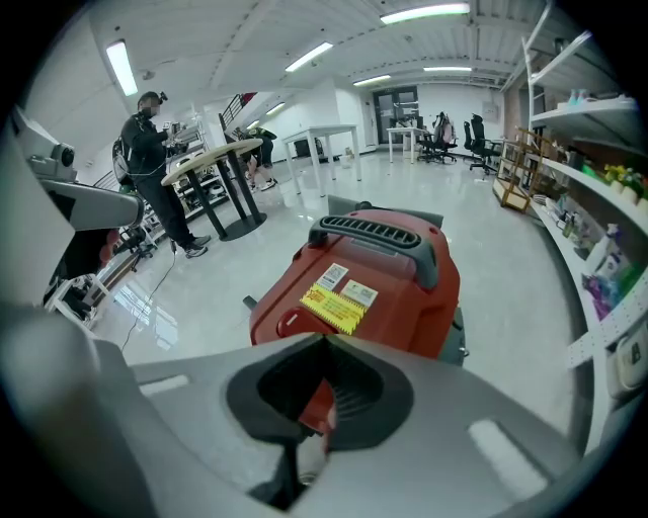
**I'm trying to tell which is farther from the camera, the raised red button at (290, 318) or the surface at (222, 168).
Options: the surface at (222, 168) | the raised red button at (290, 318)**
the surface at (222, 168)

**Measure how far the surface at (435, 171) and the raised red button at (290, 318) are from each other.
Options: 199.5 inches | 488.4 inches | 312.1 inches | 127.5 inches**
127.5 inches

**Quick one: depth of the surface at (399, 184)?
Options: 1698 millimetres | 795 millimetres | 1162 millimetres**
1698 millimetres

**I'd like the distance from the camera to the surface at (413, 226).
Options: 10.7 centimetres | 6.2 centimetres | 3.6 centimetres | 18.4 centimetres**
18.4 centimetres

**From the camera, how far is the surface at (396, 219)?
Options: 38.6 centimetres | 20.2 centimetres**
20.2 centimetres

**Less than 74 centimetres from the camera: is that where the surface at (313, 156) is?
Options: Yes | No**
No

